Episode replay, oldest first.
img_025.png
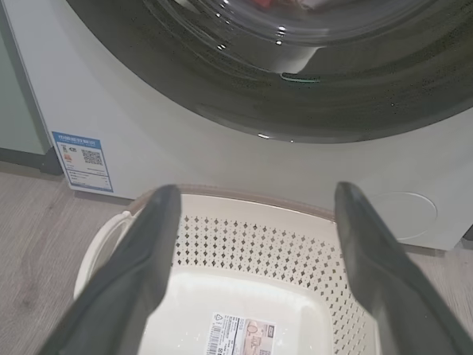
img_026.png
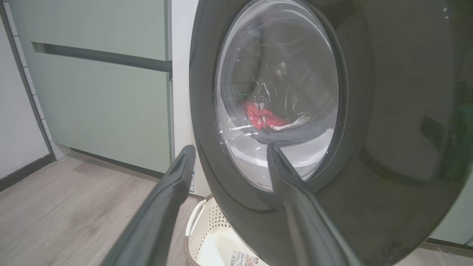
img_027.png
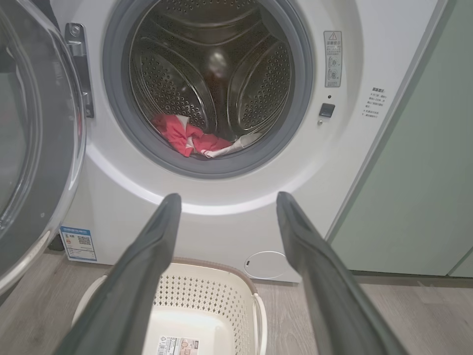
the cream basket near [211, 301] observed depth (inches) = 22.0
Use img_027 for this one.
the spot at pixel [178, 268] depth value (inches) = 20.5
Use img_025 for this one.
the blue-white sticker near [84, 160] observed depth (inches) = 23.5
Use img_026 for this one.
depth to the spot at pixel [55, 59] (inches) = 22.9
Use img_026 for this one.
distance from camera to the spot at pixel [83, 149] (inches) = 29.8
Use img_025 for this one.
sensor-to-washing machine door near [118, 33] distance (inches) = 15.5
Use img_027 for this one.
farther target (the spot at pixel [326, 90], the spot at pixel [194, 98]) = spot at pixel [194, 98]
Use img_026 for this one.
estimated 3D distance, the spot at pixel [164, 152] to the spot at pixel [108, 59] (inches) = 13.4
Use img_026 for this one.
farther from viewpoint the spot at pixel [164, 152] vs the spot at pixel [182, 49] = spot at pixel [164, 152]
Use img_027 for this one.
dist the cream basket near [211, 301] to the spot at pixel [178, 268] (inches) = 4.8
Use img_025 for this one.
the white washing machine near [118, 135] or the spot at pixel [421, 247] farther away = spot at pixel [421, 247]
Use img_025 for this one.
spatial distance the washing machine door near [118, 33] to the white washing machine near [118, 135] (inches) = 7.0
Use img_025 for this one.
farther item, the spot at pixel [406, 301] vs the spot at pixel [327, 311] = spot at pixel [327, 311]
